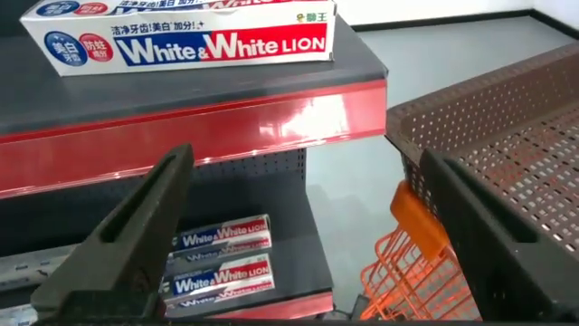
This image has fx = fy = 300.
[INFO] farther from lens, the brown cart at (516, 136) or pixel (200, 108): brown cart at (516, 136)
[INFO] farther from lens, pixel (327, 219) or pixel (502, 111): pixel (327, 219)
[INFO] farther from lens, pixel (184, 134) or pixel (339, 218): pixel (339, 218)
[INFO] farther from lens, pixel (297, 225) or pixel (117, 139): pixel (297, 225)
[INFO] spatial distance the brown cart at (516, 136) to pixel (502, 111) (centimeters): 4
